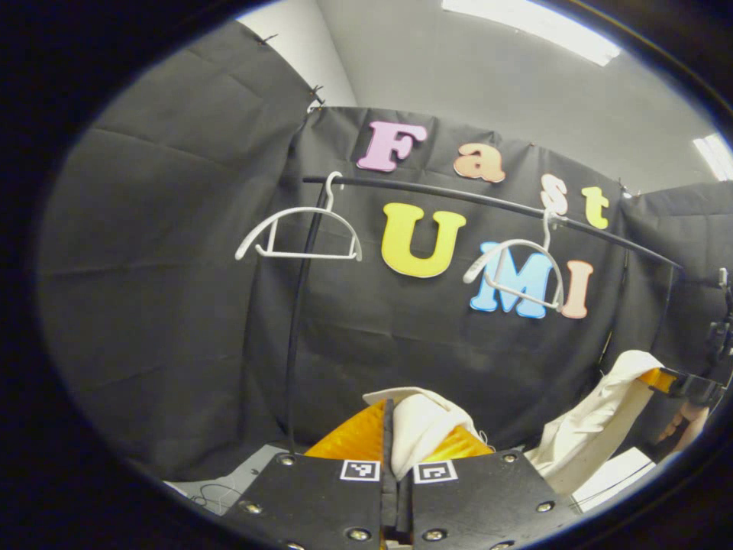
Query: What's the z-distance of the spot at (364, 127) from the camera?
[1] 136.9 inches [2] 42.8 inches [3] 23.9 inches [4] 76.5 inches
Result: 2
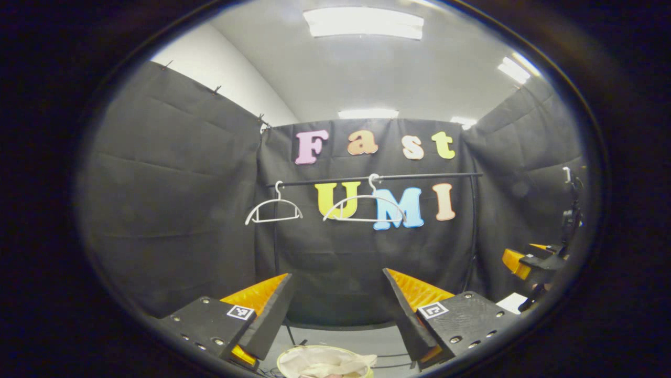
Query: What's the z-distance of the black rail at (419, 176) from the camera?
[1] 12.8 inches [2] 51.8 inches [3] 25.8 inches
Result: 3
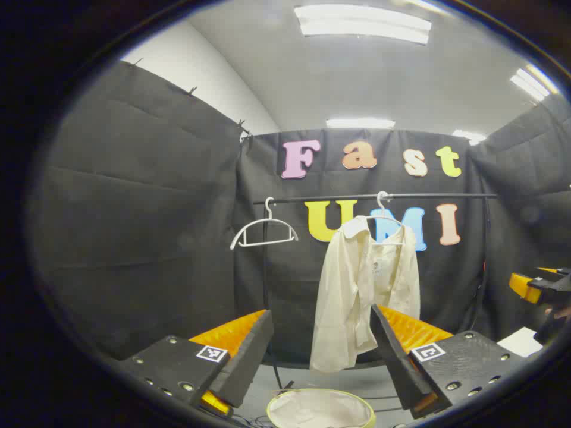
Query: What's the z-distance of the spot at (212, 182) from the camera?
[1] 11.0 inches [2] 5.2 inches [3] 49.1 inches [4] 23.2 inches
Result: 3
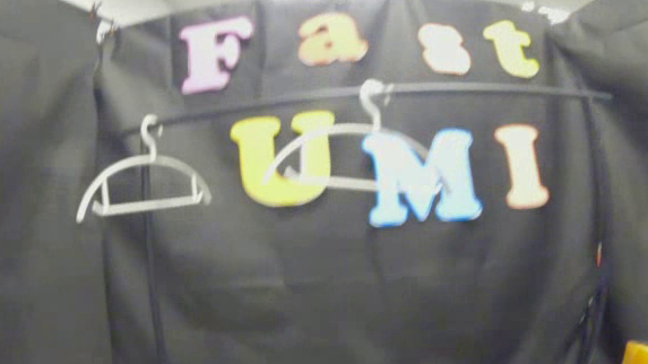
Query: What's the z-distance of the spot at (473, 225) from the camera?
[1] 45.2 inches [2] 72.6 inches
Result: 1
